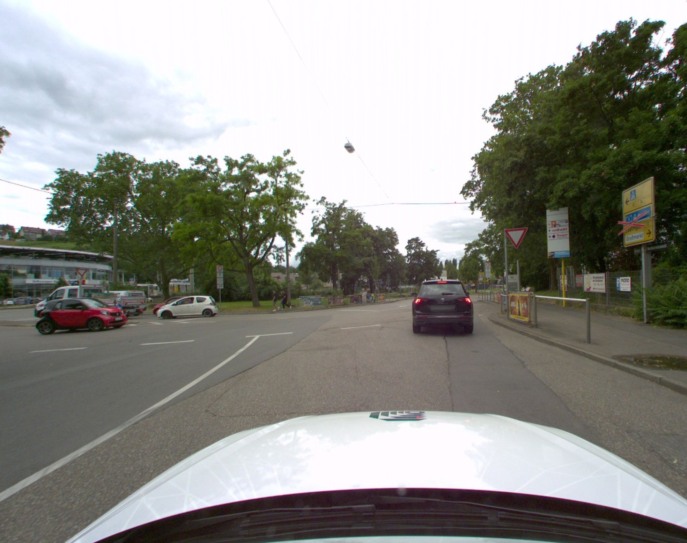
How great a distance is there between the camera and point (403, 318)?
47.1 ft

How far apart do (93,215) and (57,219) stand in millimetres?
5570

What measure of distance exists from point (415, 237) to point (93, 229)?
51.7 meters

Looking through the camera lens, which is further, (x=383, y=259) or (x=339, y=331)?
(x=383, y=259)

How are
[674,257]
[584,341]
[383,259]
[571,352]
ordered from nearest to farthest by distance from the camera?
[571,352], [584,341], [674,257], [383,259]

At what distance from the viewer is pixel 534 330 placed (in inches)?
338

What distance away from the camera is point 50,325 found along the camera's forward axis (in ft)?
55.1

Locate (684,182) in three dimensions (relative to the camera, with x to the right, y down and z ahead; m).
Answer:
(13.22, -3.44, 11.43)

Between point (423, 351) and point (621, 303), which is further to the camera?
point (621, 303)

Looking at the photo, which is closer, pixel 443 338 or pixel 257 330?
pixel 443 338

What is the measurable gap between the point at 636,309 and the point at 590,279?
4.99 m

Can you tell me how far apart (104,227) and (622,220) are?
54.7 metres

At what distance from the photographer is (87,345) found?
39.4ft

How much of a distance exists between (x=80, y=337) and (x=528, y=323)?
1648 centimetres

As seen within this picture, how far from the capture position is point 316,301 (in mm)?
30848

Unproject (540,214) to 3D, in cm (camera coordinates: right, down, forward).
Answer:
(1200, -343, 1909)

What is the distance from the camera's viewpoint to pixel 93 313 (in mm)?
16897

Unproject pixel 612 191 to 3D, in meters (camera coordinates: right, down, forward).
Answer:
(10.44, -3.08, 11.82)

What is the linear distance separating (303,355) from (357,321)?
6886 mm

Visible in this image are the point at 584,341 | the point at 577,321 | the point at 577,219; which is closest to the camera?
the point at 584,341

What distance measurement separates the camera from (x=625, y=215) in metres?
9.59

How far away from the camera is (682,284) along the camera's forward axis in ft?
24.0

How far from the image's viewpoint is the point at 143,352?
9524 mm
